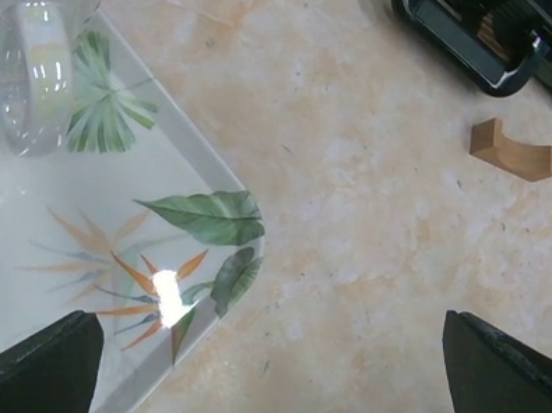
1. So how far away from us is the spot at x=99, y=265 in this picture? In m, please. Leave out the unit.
0.329
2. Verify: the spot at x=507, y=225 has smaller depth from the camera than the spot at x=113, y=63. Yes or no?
no
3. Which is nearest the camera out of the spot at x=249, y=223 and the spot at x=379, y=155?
spot at x=249, y=223
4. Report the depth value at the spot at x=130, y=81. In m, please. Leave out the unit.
0.356
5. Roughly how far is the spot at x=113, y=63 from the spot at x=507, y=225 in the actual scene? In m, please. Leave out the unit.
0.336
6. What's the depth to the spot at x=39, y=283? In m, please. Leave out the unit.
0.312
